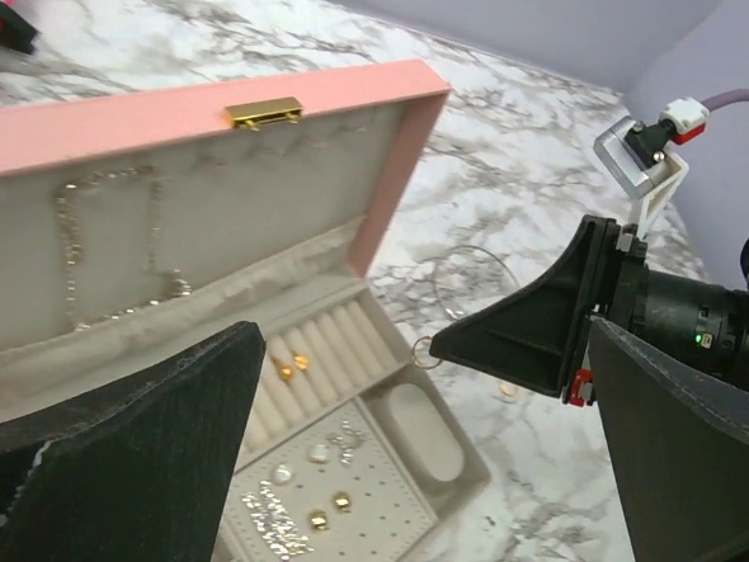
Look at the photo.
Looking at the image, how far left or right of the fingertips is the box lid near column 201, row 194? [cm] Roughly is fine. Left 11cm
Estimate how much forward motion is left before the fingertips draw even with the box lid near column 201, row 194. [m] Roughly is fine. Approximately 0.10m
